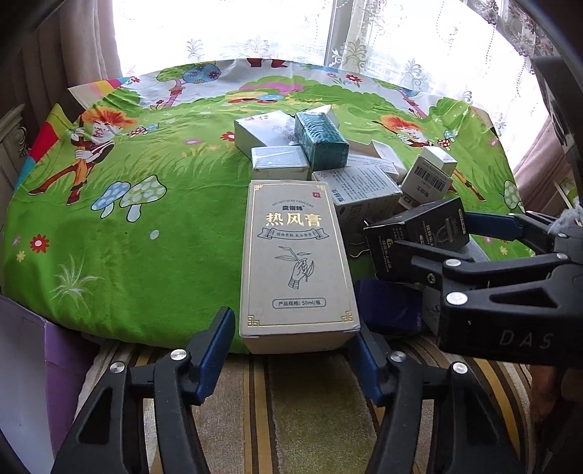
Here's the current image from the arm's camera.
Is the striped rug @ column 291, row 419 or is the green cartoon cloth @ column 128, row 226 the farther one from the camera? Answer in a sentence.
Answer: Between the striped rug @ column 291, row 419 and the green cartoon cloth @ column 128, row 226, the more distant from the lens is the green cartoon cloth.
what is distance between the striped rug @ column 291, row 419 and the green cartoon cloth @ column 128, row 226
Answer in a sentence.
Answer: The straight-line distance between the striped rug @ column 291, row 419 and the green cartoon cloth @ column 128, row 226 is 7.9 inches.
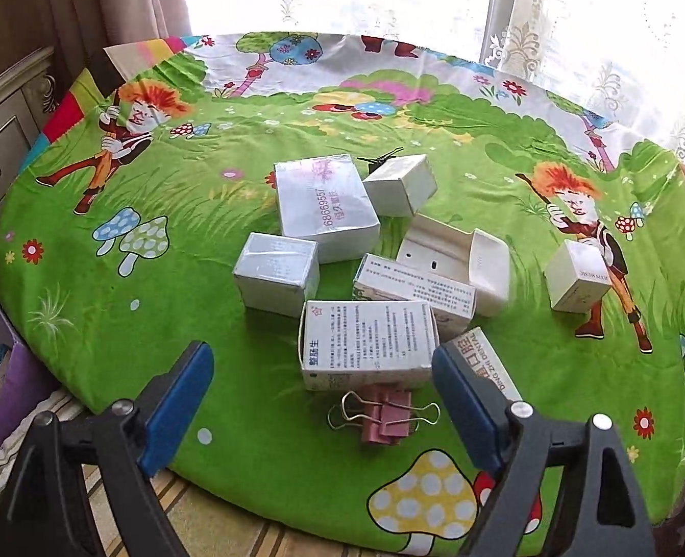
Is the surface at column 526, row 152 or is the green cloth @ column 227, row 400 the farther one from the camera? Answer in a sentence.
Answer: Between the surface at column 526, row 152 and the green cloth @ column 227, row 400, the more distant from the lens is the surface at column 526, row 152.
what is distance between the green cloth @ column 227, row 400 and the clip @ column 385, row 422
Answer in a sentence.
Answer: The straight-line distance between the green cloth @ column 227, row 400 and the clip @ column 385, row 422 is 3.6 inches.
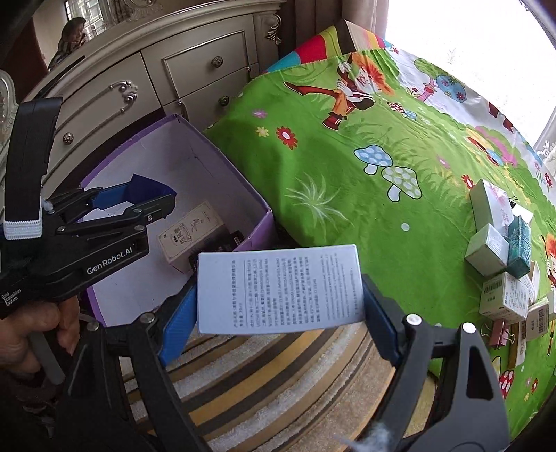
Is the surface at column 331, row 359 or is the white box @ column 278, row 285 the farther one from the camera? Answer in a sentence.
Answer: Between the surface at column 331, row 359 and the white box @ column 278, row 285, the more distant from the lens is the surface at column 331, row 359.
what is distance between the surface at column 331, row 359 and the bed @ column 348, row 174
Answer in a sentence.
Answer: The straight-line distance between the surface at column 331, row 359 and the bed @ column 348, row 174 is 7.5 inches.
